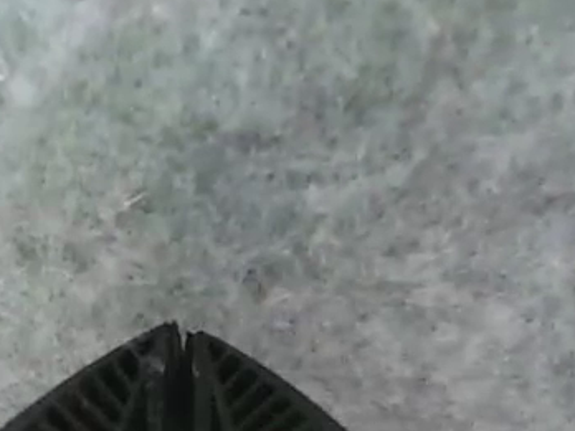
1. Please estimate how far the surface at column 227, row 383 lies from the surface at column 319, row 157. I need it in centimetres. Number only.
4
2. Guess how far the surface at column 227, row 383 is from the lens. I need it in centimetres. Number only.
11
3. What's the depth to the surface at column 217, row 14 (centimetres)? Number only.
12
